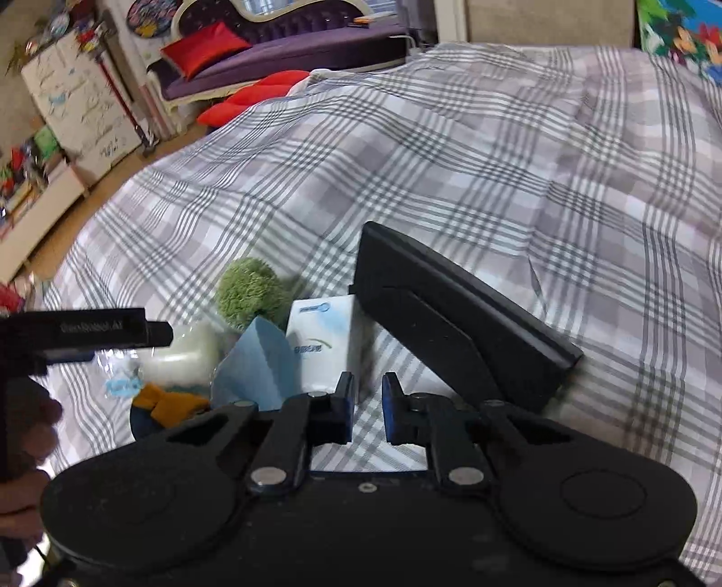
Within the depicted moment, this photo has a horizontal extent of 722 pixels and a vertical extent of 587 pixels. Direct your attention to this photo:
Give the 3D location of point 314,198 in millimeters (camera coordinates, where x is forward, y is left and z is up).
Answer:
(311, 53, 95)

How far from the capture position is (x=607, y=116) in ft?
0.92

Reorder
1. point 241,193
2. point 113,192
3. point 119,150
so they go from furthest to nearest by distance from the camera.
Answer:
point 119,150 > point 113,192 > point 241,193

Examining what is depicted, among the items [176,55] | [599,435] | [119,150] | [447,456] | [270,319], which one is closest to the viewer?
[447,456]

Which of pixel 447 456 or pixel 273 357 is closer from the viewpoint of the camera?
pixel 447 456

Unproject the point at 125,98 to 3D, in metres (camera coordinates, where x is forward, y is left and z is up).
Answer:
(1.542, 1.680, 1.366)

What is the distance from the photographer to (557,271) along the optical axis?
0.24m

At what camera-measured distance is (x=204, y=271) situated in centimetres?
29.2

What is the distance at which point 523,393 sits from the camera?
16.0 centimetres

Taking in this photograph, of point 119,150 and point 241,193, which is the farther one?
point 119,150

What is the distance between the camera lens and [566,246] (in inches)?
9.82

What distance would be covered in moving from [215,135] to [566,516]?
626mm

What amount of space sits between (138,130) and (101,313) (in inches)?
92.60

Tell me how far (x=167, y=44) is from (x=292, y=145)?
2.15 metres

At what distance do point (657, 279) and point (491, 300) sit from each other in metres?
0.19

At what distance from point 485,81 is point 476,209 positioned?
0.20 metres

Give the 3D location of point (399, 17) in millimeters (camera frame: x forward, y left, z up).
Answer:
(821, -95, 919)

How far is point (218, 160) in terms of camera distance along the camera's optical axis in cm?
42.9

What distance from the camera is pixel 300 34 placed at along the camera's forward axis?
4.120 ft

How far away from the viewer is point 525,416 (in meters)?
0.08

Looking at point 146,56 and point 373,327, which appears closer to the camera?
point 373,327

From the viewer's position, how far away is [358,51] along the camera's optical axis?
93.3cm
